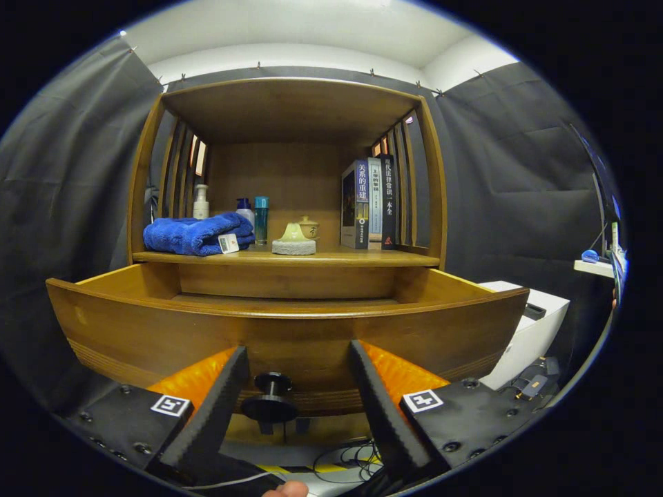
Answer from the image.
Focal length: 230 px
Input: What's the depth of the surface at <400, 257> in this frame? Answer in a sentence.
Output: It's 39.4 cm away.
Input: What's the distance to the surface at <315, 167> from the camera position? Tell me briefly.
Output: Depth: 69.7 cm.
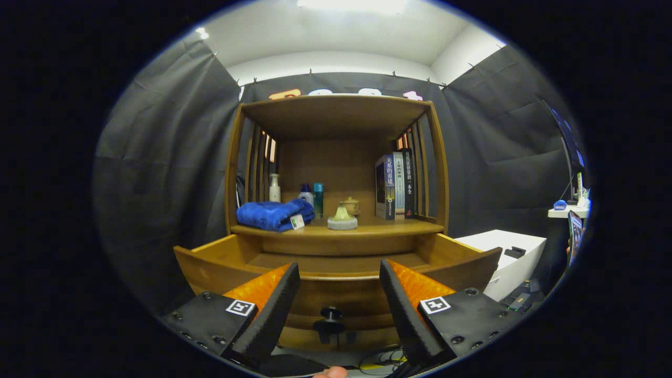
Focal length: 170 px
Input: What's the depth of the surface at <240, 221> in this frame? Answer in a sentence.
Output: It's 41.2 cm away.
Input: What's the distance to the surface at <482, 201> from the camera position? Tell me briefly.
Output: Depth: 96.8 cm.
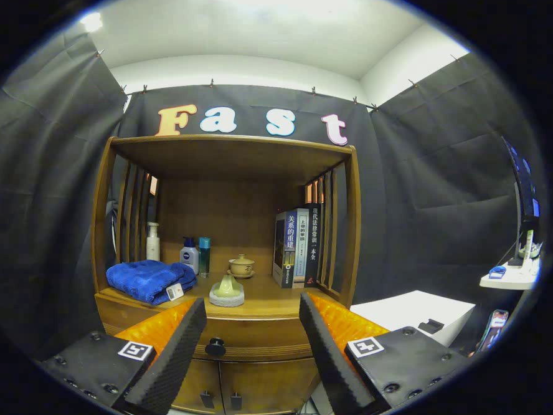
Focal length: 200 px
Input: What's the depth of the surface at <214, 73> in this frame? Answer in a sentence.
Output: It's 180.8 cm away.
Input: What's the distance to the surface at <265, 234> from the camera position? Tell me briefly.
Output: Depth: 74.4 cm.
